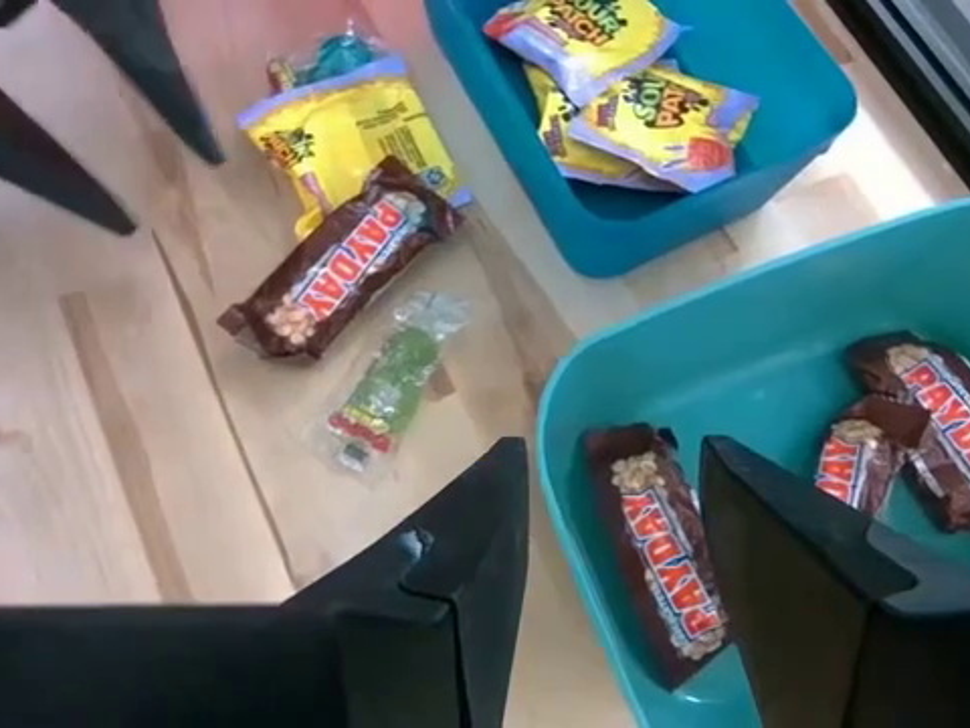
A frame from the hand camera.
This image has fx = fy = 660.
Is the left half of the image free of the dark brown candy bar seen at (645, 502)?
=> yes
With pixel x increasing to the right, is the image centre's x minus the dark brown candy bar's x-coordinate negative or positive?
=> negative
